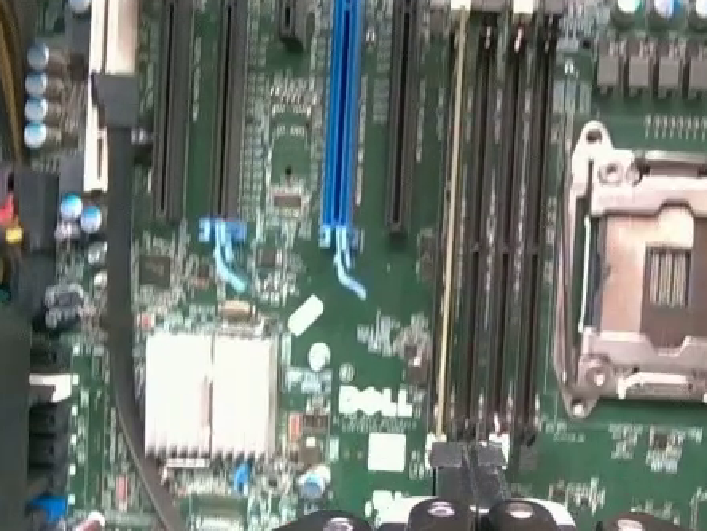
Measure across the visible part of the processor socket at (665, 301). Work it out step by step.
Actual size ~ 8.5 cm
Endpoints: (661, 398), (673, 153)
Apparent size = sqrt((673 - 661)**2 + (398 - 153)**2) = 245 px
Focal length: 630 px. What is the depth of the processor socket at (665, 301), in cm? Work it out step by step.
Distance = focal length * actual size / apparent size = 630 * 8.5 / 245 = 21.9 cm
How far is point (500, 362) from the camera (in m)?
0.22
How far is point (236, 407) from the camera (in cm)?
21.9
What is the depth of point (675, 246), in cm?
21.7
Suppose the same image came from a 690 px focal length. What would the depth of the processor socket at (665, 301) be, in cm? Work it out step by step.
Distance = focal length * actual size / apparent size = 690 * 8.5 / 245 = 23.9 cm
